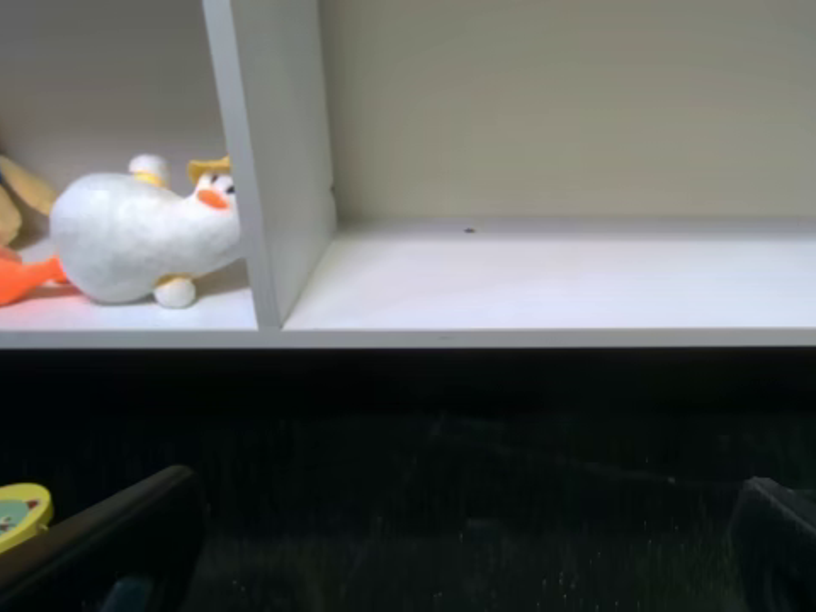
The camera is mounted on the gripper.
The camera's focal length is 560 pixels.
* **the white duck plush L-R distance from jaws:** Left 19 cm
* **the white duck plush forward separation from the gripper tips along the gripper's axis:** 22 cm
